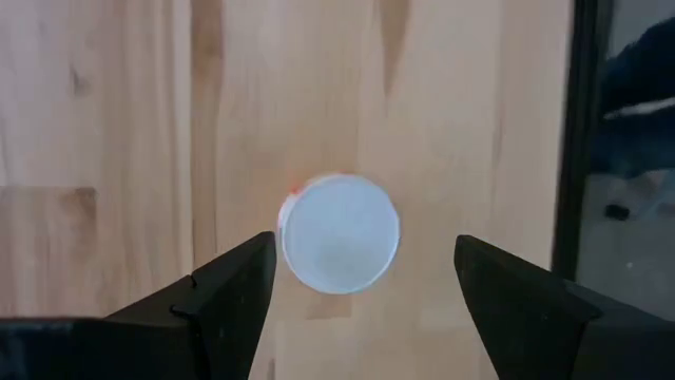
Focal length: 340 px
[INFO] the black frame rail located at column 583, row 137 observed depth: 23.2 centimetres
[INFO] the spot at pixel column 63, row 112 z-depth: 16.3 centimetres
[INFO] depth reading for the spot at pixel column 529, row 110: 22.2 centimetres
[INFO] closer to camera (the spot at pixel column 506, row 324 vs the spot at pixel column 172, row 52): The spot at pixel column 506, row 324
